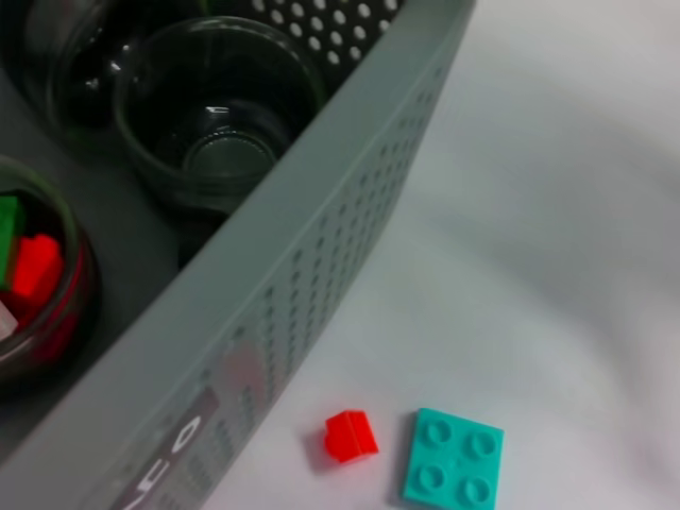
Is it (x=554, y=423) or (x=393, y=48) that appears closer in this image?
(x=393, y=48)

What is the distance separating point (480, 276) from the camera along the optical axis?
0.884 ft

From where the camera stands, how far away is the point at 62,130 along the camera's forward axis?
23.7 centimetres

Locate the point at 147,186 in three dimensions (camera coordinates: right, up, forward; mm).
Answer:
(-69, 27, 240)

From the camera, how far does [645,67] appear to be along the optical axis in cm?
33.2

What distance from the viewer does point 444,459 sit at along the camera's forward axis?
0.743ft

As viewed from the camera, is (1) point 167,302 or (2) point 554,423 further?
(2) point 554,423

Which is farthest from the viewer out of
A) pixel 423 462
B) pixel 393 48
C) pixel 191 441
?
pixel 423 462

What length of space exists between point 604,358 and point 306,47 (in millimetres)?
175

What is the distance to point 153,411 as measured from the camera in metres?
0.081

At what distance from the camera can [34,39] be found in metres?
0.218

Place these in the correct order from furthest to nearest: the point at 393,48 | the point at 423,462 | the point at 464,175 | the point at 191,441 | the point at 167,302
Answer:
the point at 464,175
the point at 423,462
the point at 191,441
the point at 393,48
the point at 167,302

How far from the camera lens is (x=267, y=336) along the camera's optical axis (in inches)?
5.76

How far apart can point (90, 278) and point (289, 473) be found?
9.6cm

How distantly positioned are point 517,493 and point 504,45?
21.6cm

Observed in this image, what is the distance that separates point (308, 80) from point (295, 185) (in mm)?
162

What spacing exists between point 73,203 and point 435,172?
6.04 inches

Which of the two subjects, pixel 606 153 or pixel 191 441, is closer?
pixel 191 441

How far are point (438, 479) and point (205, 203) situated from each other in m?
0.124

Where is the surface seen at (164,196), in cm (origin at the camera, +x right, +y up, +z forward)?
(-6.1, 2.3, 23.4)

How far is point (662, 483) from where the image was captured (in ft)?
0.782

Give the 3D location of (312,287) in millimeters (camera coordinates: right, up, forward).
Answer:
(-5, -7, 165)

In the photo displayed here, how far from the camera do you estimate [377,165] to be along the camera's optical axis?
15.9 cm
